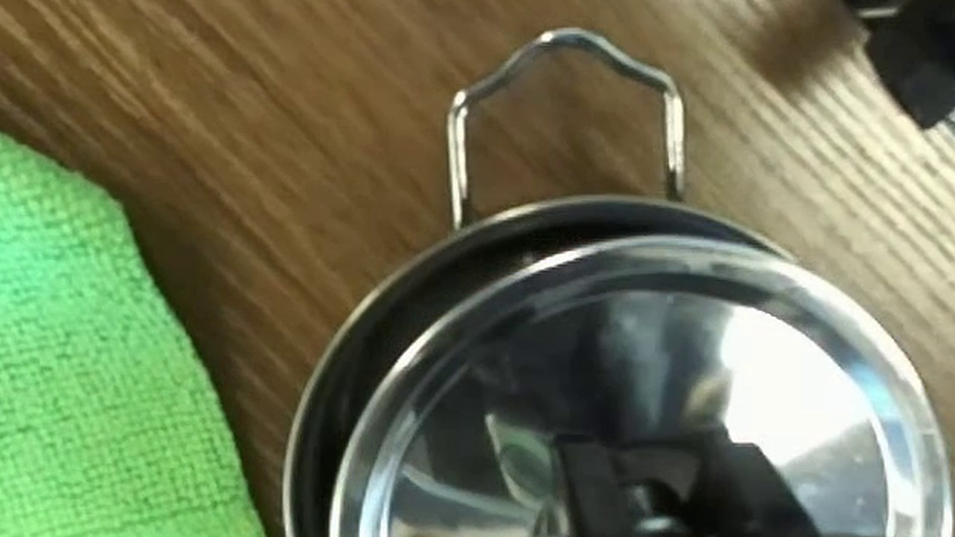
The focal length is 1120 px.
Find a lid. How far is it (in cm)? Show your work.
Pixel: (649, 338)
Opposite edges: (363, 412), (928, 403)
Apparent span = √((928 - 363)² + (412 - 403)²) = 565 px
Actual span ≈ 8.8 cm
Distance from the camera = focal length × actual span / apparent span = 1120 × 8.8 / 565 = 17.4 cm
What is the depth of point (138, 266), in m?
0.188
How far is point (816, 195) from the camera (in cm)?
20.5
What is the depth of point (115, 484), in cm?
20.9
